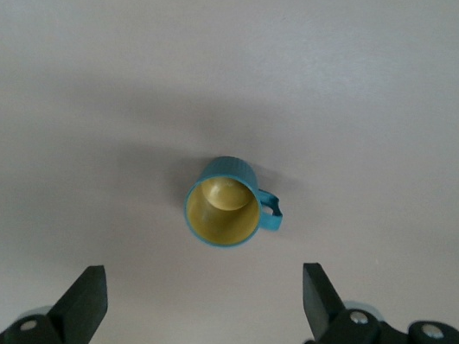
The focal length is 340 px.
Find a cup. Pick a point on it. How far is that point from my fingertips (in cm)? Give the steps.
Where the fingertips would meet: at (204, 270), depth ≈ 16.4 cm
Cup: at (226, 212), depth ≈ 43.4 cm
Ahead = object depth − fingertip depth = 43.4 − 16.4 = 27.0 cm
Right of the fingertips ≈ 1.0 cm
Down from the fingertips ≈ 2.3 cm
Straight-line distance = √(ahead² + right² + down²) = √(27.0² + 1.0² + 2.3²) = 27.1 cm
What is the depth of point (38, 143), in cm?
45.5
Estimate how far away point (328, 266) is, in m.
0.45
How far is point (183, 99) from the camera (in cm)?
42.6
